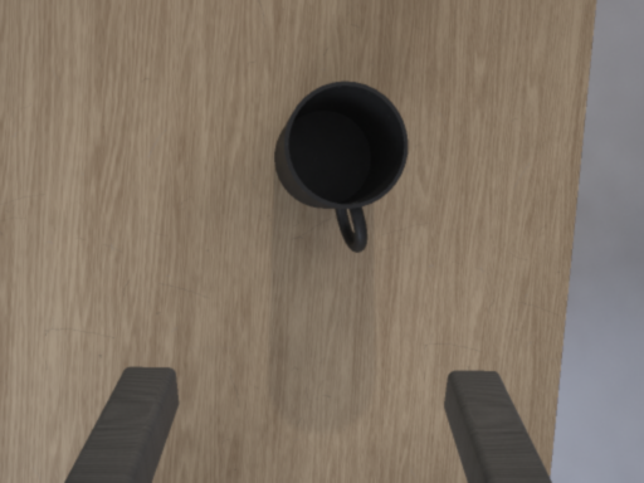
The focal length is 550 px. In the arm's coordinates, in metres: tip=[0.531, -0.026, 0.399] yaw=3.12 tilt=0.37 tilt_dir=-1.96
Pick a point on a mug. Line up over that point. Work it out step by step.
Mug: at (342, 152)
Spot straight below the gripper: (258, 260)
Offset right in the picture ≈ 0.072 m
Offset up in the picture ≈ 0.096 m
Picture right, in the arm's axes = (cos(yaw), sin(yaw)) = (cos(3.12), sin(3.12)) = (-1.000, 0.022)
Picture up, in the arm's axes = (-sin(yaw), cos(yaw)) = (-0.022, -1.000)
Move = offset right × picture right + offset up × picture up = 0.072 × (-1.000, 0.022) + 0.096 × (-0.022, -1.000) = (-0.074, -0.094) m
Goal = tip + move = (0.531, -0.026) + (-0.074, -0.094) = (0.457, -0.120) m
Length of the move = √((-0.074)² + (-0.094)²) = 0.120 m
Lined up to begin with (within 0.02 m)? 0.120 ≥ 0.02, so no
